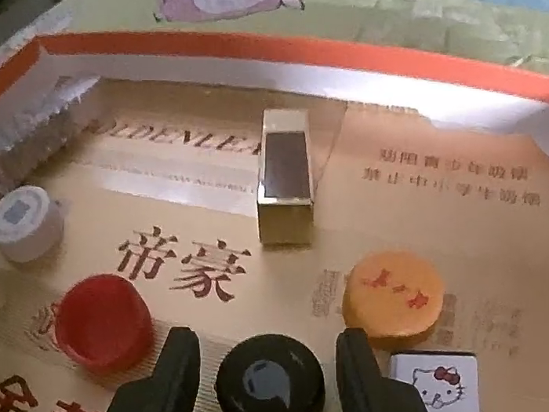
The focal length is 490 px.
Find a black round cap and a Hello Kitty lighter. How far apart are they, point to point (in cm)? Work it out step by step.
Black round cap: pixel (269, 384), depth ≈ 12.1 cm
Hello Kitty lighter: pixel (443, 377), depth ≈ 11.8 cm
Difference in the image plane ≈ 4.6 cm
Depth difference = 12.1 - 11.8 = 0.3 cm
Straight-line distance = √(difference in the image plane² + depth difference²) = √(4.6² + 0.3²) = 4.6 cm
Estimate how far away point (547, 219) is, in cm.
16.5
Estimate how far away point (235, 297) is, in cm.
15.4
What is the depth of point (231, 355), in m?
0.13
